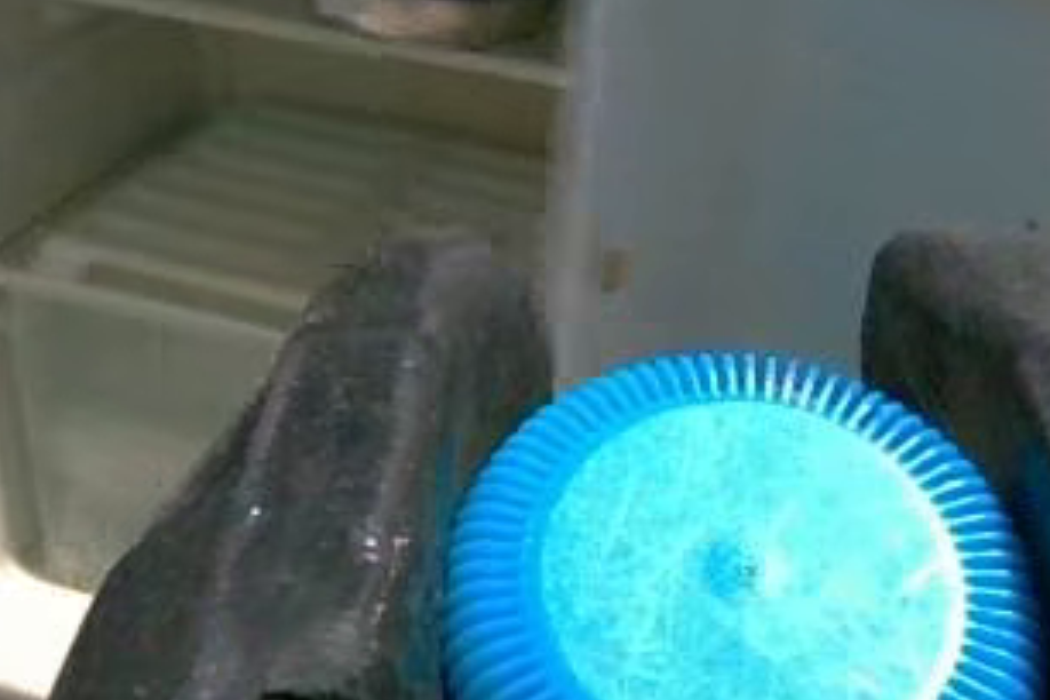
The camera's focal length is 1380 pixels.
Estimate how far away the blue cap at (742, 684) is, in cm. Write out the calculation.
Actual span ≈ 2.9 cm
Edge pixels: (451, 684), (1037, 684)
Apparent span = 1037 - 451 = 586 px
Depth = focal length * actual span / apparent span = 1380 * 2.9 / 586 = 6.8 cm
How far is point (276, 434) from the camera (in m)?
0.069
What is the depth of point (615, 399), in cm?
7.8
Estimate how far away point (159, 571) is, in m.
0.064
